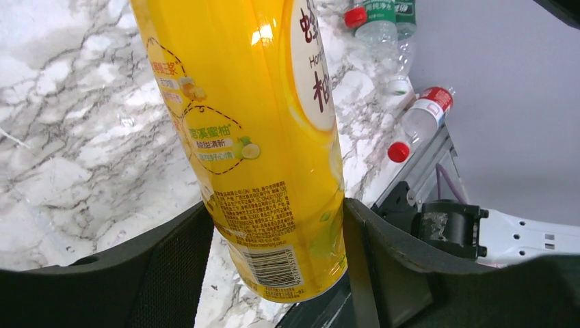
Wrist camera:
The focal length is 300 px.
Question: how much behind pixel x=397, y=313 is pixel x=538, y=112
Answer: Approx. 44.6 cm

Question: How far into the scene is pixel x=102, y=87, counting from the camera?
Answer: Approx. 25.8 cm

Question: Would you say pixel x=424, y=255 or pixel x=351, y=83 is farther from the camera?
Answer: Pixel x=351, y=83

Question: Is the gap between the camera and pixel x=150, y=305 smaller than 11 cm?
Answer: Yep

Question: Need depth of pixel x=278, y=128 from the camera.
Answer: Approx. 9.5 cm

Question: dist pixel x=278, y=128 to pixel x=351, y=83?
Answer: Approx. 41.2 cm

